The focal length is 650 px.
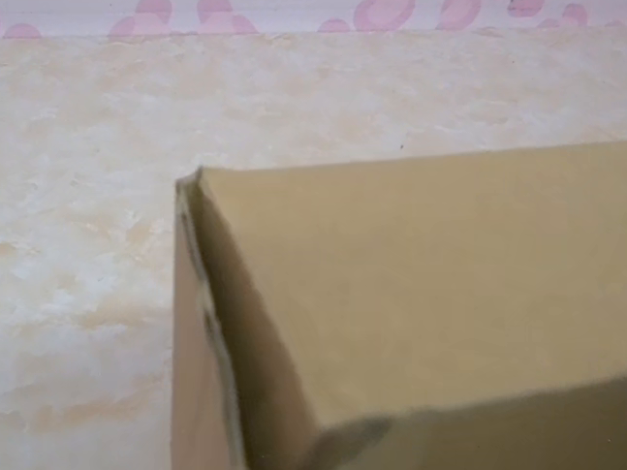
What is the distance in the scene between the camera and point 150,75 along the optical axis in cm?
49.4

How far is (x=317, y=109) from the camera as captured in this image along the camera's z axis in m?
0.491

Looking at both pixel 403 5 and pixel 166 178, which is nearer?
pixel 166 178

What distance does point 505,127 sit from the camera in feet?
1.665

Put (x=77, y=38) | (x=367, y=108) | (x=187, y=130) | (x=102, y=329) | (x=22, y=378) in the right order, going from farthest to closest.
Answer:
(x=77, y=38) → (x=367, y=108) → (x=187, y=130) → (x=102, y=329) → (x=22, y=378)

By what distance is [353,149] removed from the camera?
45.9 cm

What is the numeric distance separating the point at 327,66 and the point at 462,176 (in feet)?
1.444

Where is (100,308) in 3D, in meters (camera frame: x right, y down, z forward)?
(-0.110, 0.035, 0.323)

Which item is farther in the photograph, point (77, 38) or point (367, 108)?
point (77, 38)

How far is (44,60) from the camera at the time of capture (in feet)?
1.608

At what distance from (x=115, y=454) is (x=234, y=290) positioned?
0.688ft

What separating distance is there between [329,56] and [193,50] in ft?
0.374

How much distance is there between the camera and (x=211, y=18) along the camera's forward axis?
0.584m

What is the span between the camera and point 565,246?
0.106m

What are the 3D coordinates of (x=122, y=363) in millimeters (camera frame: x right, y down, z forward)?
(-92, 57, 302)

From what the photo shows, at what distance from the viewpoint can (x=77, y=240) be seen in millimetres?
355

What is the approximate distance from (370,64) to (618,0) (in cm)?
30.5

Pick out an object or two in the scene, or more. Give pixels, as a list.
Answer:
- paper box (484, 298)
